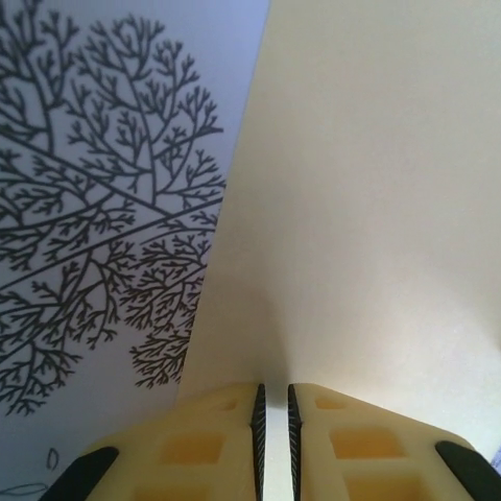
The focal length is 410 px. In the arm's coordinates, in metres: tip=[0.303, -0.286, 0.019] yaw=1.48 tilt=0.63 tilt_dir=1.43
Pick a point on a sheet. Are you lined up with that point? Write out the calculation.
Sheet: at (402, 188)
Spot straight below the gripper: (261, 383)
Gap right in the picture ≈ 0.038 m
Gap up in the picture ≈ 0.043 m
Picture right, in the arm's axes = (cos(yaw), sin(yaw)) = (cos(1.48), sin(1.48)) = (0.091, 0.996)
Picture up, in the arm's axes = (-sin(yaw), cos(yaw)) = (-0.996, 0.091)
Move = gap right · picture right + gap up · picture up = 0.038 · (0.091, 0.996) + 0.043 · (-0.996, 0.091) = (-0.039, 0.042) m
Target = tip + move = (0.303, -0.286) + (-0.039, 0.042) = (0.264, -0.244) m
Length of the move = √((-0.039)² + 0.042²) = 0.057 m
Lined up (within 0.02 m)? 0.057 ≥ 0.02, so no
